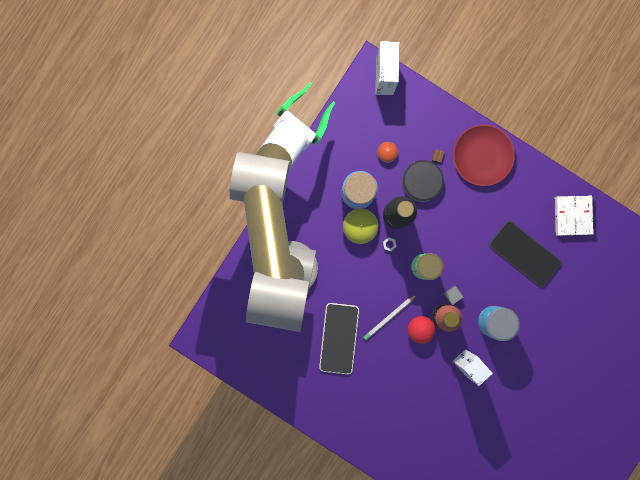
The actual distance between the ball seen at x=387, y=152 and the surface at x=266, y=382 is close to 54 centimeters.
The actual distance between the bottle seen at x=400, y=212 and the can seen at x=499, y=323 is close to 31 centimeters.
The actual distance between the box seen at x=472, y=367 and the surface at x=433, y=262 is close to 22 centimeters.
The actual distance between the surface at x=528, y=134 and the surface at x=13, y=30 is close to 145 centimeters.
The actual distance between the surface at x=515, y=393 and the surface at x=133, y=423 is close to 118 centimeters.
The can seen at x=499, y=323 sits 215 centimeters from the camera.
From the look of it, the bottle seen at x=400, y=212 is 205 centimeters from the camera.
